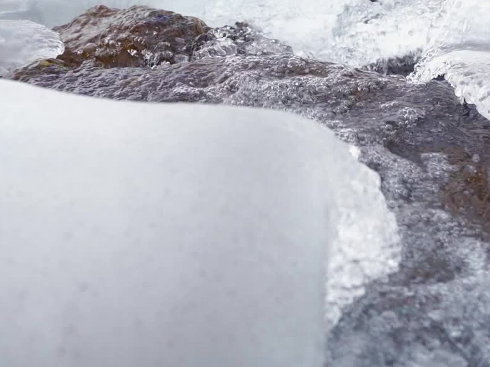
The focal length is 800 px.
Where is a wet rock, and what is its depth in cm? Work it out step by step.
Pixel: (129, 38)
Edges: (62, 39), (208, 34)
Size in the image = √((208 − 62)² + (39 − 34)²) = 146 px
Real size ≈ 28.0 cm
Distance = focal length × real size ÷ size in the image = 800 × 28.0 ÷ 146 = 153.4 cm
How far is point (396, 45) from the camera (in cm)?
162.3
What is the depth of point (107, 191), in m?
0.87
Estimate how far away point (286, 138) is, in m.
0.95
